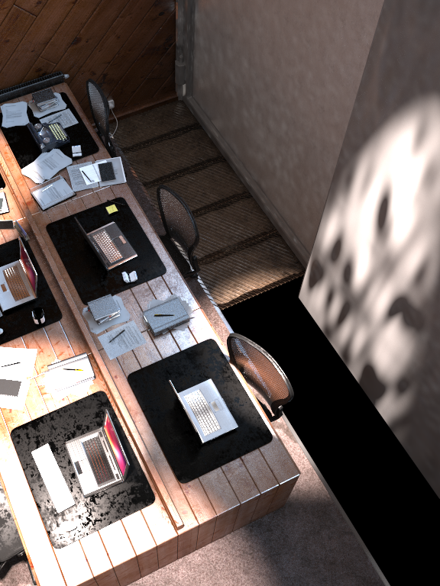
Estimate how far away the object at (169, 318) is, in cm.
490.2
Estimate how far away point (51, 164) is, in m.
5.739
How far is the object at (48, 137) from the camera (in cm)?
585.8
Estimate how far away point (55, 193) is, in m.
5.527
